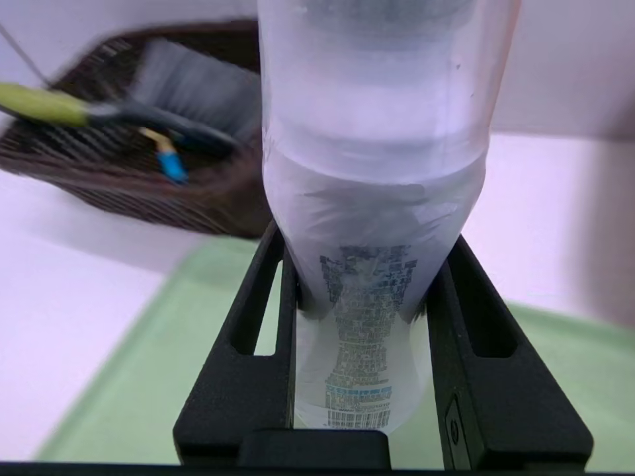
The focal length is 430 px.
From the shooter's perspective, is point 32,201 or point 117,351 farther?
point 32,201

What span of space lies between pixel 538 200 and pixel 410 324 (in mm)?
251

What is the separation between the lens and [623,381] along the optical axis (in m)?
0.21

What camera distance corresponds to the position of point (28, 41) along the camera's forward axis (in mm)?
565

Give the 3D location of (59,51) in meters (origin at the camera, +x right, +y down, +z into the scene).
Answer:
(-0.335, -0.242, 0.555)

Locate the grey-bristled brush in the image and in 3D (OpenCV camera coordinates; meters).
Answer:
(189, 85), at (-0.113, -0.134, 0.378)

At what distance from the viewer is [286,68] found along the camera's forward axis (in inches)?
2.91

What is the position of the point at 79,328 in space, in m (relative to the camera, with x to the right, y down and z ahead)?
(-0.192, 0.073, 0.344)

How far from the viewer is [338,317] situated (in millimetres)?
95

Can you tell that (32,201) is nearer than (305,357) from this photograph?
No

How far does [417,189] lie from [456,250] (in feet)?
0.10

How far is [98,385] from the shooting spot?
0.30 metres

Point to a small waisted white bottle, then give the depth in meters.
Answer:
[372,165], 0.073 meters

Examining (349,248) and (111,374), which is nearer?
(349,248)

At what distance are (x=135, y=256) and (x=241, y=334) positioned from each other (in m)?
0.33

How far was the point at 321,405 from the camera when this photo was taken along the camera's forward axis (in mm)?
115

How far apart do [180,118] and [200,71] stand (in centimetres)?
4.7

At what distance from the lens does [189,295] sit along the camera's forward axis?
0.33m

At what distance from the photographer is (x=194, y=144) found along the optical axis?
405 mm
